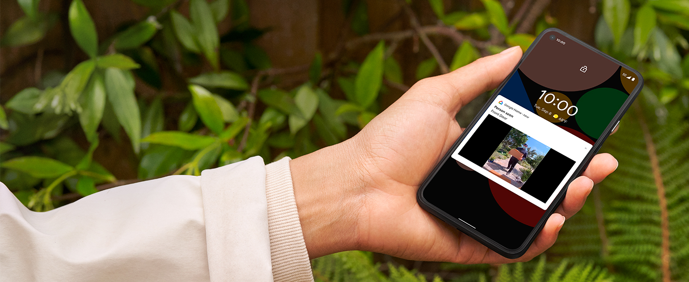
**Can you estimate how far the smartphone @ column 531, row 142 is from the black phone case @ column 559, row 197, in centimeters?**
3.9

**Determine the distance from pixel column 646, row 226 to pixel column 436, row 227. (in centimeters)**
24.8

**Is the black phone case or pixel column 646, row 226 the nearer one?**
black phone case

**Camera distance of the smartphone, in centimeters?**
28.4

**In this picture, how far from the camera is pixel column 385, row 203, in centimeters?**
28.1

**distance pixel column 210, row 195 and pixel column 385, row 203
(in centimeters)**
11.0

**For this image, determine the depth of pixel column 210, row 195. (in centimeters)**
25.6

